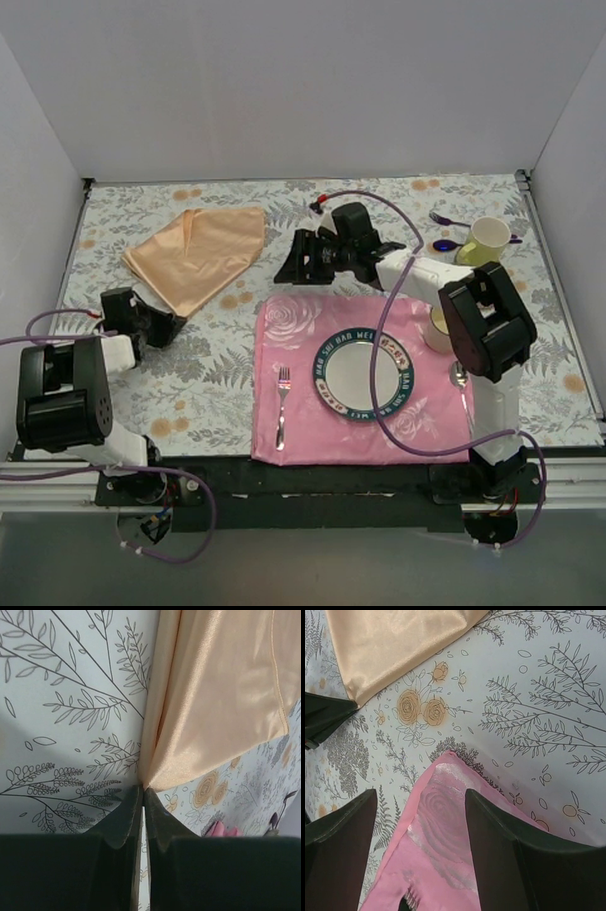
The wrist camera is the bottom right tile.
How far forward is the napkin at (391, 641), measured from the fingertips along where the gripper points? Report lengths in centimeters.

I'd say 20.9 centimeters.

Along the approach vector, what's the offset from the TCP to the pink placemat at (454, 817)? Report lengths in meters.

0.019 meters along the approach axis.

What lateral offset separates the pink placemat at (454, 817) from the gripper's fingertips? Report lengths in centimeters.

From here, 2.8 centimeters to the right.

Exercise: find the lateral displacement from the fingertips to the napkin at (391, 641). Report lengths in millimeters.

My estimate is 35 millimeters to the left.

